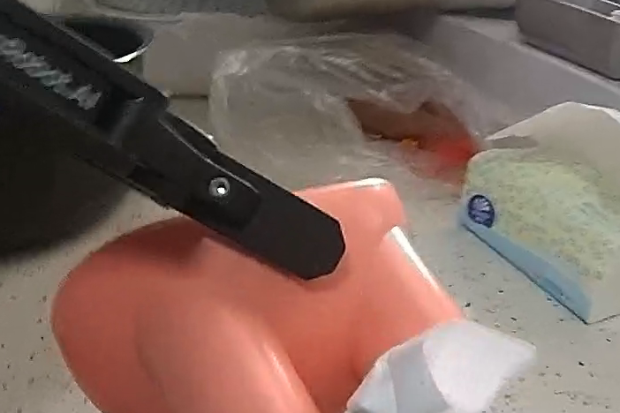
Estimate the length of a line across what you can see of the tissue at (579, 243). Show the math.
Real span ≈ 13.0 cm
Endpoints: (526, 120), (611, 316)
Apparent span = √((611 - 526)² + (316 - 120)²) = 214 px
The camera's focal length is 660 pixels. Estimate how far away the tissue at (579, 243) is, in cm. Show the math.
Depth = focal length · real span / apparent span = 660 · 13.0 / 214 = 40.1 cm
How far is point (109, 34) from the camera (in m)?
0.44
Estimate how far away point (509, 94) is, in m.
0.54
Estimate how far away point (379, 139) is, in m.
0.55
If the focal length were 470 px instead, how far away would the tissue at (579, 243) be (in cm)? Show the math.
Depth = focal length · real span / apparent span = 470 · 13.0 / 214 = 28.6 cm
